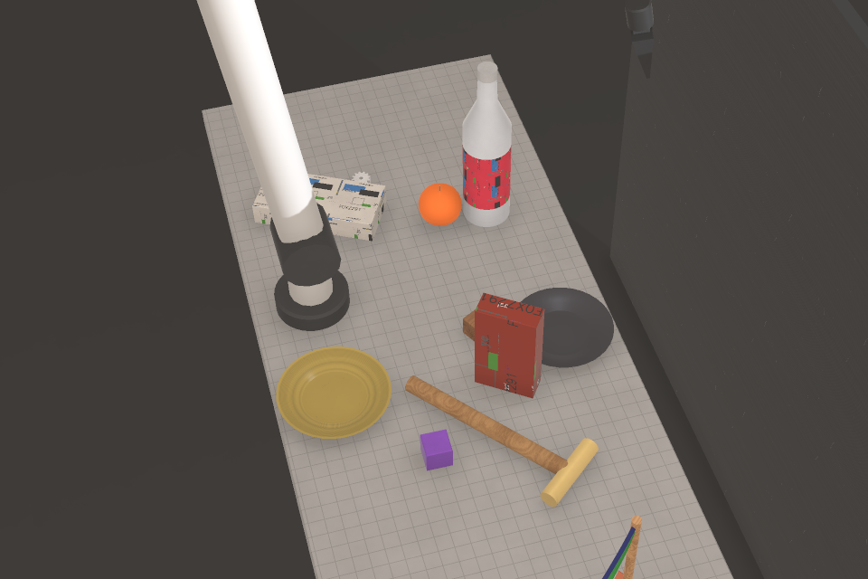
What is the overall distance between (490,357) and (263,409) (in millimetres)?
947

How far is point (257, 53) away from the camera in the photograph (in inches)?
70.93

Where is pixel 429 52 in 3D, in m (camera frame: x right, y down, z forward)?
(-0.010, -0.596, 3.611)

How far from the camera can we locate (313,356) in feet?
6.998

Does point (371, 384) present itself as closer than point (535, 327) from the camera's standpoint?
No

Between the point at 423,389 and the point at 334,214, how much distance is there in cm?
36.9

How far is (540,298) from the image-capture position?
2199mm

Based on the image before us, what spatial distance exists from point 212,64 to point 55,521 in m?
1.342

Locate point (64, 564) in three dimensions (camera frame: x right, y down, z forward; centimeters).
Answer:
(-68.7, 51.0, 266.6)

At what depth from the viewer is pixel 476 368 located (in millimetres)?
2088

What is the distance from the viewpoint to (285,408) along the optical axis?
6.798 ft

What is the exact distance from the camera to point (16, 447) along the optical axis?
2.843 metres

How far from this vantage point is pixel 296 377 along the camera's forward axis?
2113 mm

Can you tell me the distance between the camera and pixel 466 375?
212.3 cm

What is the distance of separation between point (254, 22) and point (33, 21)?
7.064ft

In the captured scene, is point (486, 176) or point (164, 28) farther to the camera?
point (164, 28)
